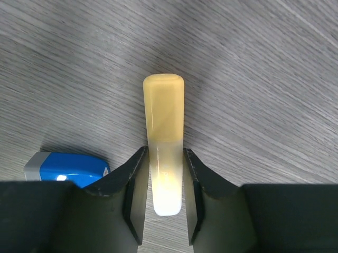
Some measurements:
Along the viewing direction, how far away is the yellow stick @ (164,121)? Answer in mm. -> 123 mm
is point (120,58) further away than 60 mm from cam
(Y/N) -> Y
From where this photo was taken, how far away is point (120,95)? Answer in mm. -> 135 mm
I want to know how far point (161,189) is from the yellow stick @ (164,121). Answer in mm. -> 57 mm
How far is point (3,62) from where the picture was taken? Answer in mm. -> 122 mm
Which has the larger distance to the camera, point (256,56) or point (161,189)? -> point (161,189)
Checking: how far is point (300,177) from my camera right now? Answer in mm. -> 178 mm
